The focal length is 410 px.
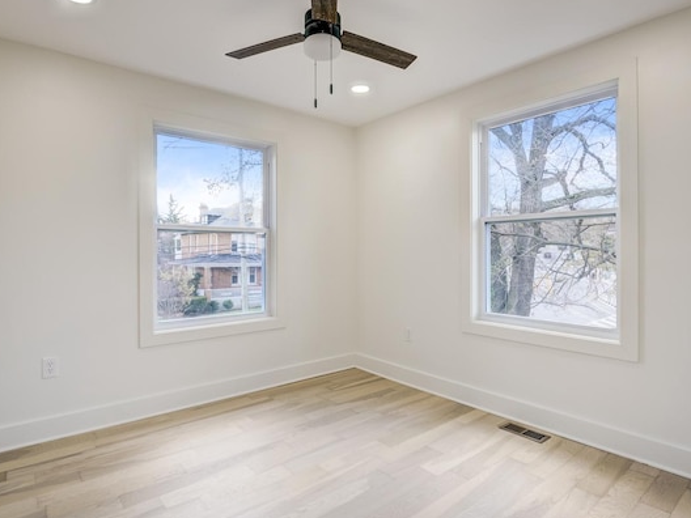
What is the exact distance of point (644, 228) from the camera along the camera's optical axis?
2385 millimetres

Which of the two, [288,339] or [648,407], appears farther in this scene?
[288,339]

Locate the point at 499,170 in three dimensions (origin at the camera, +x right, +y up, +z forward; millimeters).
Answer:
(1241, 713, 3296)

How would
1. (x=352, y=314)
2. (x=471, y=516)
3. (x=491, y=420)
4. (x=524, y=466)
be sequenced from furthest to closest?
(x=352, y=314)
(x=491, y=420)
(x=524, y=466)
(x=471, y=516)

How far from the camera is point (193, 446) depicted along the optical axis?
268 centimetres

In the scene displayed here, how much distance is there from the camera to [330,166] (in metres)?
4.23

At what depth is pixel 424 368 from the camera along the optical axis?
147 inches

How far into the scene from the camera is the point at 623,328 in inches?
97.1

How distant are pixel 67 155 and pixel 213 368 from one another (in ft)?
6.27

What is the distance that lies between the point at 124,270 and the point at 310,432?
1776 mm

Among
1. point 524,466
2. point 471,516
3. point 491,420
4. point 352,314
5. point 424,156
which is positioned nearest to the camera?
point 471,516

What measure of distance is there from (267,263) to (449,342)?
180 centimetres

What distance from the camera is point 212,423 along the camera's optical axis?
3.03 metres

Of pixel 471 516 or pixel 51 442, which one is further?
pixel 51 442

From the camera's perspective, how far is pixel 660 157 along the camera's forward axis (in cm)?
232

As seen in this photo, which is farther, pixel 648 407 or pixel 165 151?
pixel 165 151

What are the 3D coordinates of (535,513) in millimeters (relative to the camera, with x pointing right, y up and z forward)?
(907, -1210, 1961)

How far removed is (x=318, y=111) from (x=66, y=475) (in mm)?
3314

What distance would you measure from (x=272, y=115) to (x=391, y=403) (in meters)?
2.74

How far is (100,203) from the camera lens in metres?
2.98

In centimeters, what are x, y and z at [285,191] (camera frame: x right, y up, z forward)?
(-56, 64, 392)

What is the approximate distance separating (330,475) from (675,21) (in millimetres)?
3191

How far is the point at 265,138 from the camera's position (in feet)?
12.3
